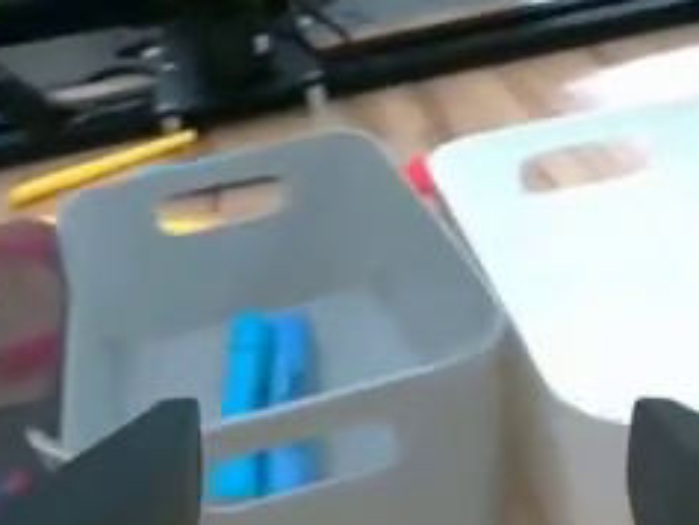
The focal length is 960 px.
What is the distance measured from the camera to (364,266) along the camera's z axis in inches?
17.46

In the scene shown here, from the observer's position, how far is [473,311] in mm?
295

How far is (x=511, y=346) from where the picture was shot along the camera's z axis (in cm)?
27.6

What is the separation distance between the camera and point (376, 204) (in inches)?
16.46

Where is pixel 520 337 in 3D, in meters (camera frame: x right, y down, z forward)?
(0.047, 0.021, 0.264)

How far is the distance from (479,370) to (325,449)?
0.112 meters

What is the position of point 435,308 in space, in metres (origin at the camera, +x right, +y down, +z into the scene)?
(0.032, 0.017, 0.357)

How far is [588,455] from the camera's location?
0.781ft

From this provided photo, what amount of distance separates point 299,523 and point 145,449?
7.51 inches

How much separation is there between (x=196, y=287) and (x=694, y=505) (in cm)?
36.1

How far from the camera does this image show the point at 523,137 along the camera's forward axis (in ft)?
1.285

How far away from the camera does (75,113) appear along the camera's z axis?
2.387 feet

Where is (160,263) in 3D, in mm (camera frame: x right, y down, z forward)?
(-85, 1, 427)

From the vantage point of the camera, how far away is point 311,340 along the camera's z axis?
15.87 inches

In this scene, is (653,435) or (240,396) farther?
(240,396)

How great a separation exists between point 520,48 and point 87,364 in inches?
20.11

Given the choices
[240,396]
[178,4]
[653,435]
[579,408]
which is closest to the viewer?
[653,435]

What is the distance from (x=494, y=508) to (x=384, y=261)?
15.3 cm

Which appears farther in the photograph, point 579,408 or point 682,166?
point 682,166

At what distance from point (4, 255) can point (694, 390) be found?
274 millimetres

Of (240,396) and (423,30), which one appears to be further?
(423,30)

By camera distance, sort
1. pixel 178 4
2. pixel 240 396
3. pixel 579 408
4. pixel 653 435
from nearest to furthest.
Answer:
pixel 653 435 < pixel 579 408 < pixel 240 396 < pixel 178 4

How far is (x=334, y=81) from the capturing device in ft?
2.418
